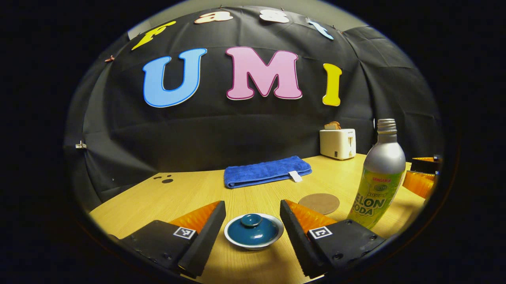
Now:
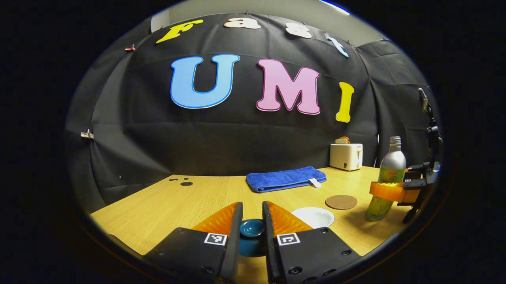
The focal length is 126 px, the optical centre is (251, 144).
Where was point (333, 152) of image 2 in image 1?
[322, 139]
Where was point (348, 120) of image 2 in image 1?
[337, 103]
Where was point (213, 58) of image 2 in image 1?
[180, 55]
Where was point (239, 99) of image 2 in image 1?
[210, 92]
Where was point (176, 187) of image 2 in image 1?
[158, 184]
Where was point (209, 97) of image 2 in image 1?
[178, 94]
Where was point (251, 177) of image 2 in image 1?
[228, 171]
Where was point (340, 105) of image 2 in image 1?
[327, 88]
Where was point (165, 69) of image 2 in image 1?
[139, 73]
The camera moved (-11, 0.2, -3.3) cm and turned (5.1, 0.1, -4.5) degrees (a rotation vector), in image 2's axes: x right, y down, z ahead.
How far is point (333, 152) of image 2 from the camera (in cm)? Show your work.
Same point in image 1: (322, 139)
Lens distortion: too large to triangulate
Depth ≈ 70.1 cm
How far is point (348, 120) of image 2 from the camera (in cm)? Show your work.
Same point in image 1: (337, 103)
Lens distortion: too large to triangulate
Depth ≈ 66.4 cm
